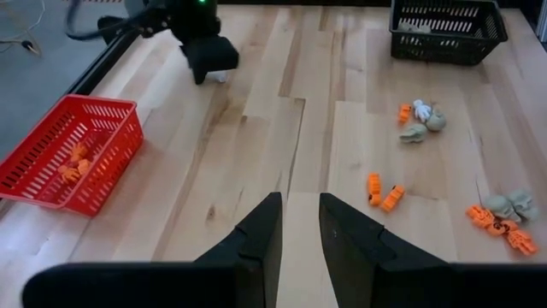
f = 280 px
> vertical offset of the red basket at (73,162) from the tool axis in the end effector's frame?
Go 7.5cm down.
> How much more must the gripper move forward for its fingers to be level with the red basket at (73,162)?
Roughly 23.6cm ahead of the tips.
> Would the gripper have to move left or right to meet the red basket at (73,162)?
I'm going with left.
